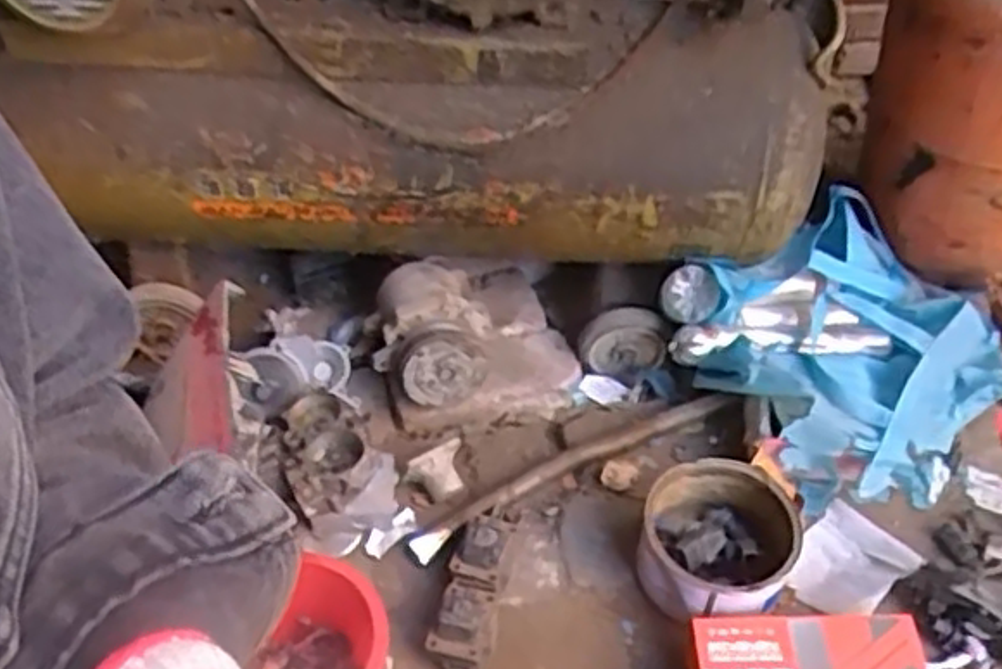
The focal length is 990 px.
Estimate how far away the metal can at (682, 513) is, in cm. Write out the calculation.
Edges: (637, 540), (803, 539)
Actual size ~ 16.8 cm
Apparent size = sqrt((803 - 637)**2 + (540 - 539)**2) = 166 px
Depth = focal length * actual size / apparent size = 990 * 16.8 / 166 = 100.2 cm
